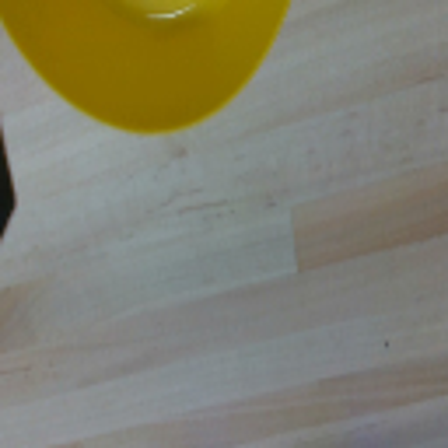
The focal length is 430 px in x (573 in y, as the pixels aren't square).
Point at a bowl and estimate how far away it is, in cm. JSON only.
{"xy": [166, 54], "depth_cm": 18.5}
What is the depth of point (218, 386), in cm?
29.5
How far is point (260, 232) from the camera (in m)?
0.242
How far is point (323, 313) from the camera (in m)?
0.269
